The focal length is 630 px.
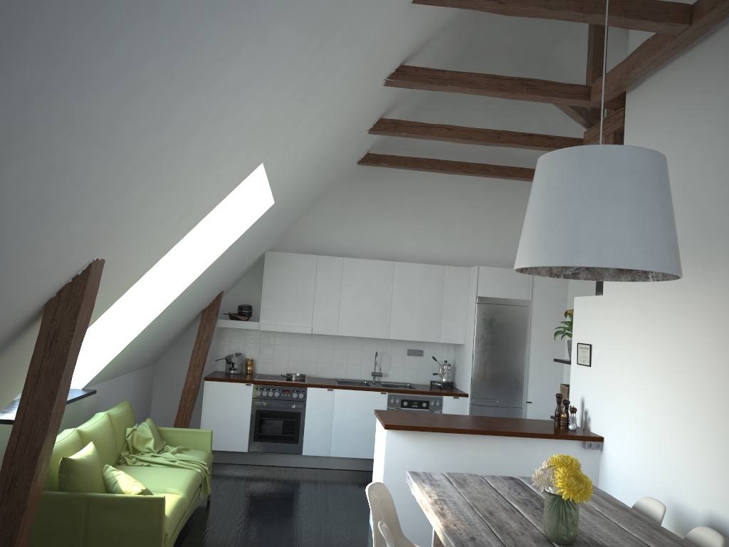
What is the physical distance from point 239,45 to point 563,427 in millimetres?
4006

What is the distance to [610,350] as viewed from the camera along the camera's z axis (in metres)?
4.80

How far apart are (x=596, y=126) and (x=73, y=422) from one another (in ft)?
16.1

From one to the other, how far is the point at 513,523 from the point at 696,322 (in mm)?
1757

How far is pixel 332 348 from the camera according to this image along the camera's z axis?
7706 mm

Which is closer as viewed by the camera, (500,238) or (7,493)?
(7,493)

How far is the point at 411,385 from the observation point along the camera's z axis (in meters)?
7.64

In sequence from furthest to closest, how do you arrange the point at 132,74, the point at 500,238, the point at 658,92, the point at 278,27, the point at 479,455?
the point at 500,238 → the point at 479,455 → the point at 658,92 → the point at 278,27 → the point at 132,74

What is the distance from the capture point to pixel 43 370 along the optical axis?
275 centimetres

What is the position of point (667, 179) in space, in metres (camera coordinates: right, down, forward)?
(1.26, -0.39, 2.62)

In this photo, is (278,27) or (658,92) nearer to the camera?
(278,27)

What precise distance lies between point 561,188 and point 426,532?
3089 mm

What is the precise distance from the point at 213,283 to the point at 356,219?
234 centimetres

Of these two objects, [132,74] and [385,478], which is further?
[385,478]

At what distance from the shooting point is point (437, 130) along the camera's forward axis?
6171 millimetres

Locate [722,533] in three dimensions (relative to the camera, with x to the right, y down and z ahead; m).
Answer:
(1.93, 1.40, 3.39)

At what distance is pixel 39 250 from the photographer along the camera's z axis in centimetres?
228

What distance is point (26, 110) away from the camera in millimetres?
1553

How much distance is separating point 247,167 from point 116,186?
1352 mm

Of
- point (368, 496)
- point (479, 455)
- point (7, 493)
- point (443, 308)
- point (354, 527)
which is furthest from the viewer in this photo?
point (443, 308)

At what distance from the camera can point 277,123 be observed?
11.2ft

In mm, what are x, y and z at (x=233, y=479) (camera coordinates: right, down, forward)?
(-1289, 2034, 6231)

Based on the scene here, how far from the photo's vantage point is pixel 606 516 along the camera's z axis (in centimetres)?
320
